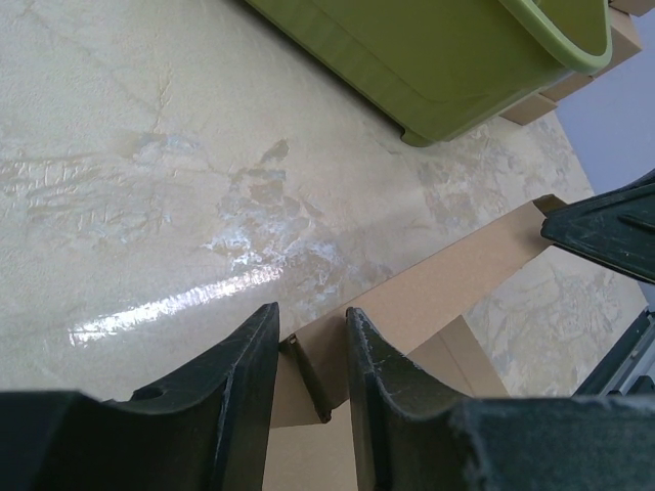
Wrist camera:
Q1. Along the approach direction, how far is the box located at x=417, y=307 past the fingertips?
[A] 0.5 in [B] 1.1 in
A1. A

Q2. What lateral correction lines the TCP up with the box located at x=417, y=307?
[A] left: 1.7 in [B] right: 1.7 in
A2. B

